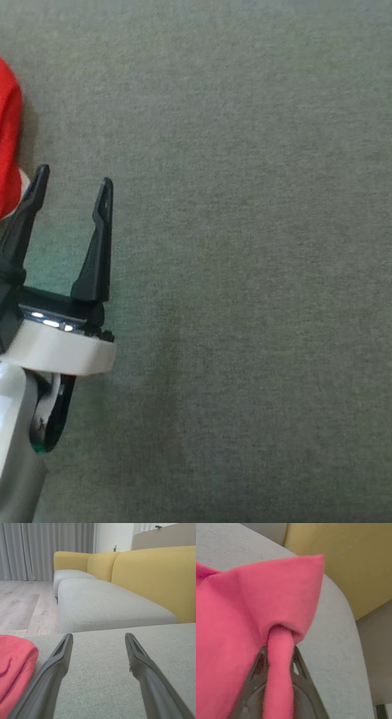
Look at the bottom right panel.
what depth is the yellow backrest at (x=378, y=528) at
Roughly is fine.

0.37 metres

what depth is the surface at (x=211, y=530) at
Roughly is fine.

0.25 metres

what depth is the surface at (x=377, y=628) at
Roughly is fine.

0.54 metres

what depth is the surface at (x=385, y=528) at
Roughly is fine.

0.37 metres

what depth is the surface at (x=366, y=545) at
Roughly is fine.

0.40 metres

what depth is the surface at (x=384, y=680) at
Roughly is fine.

0.49 metres

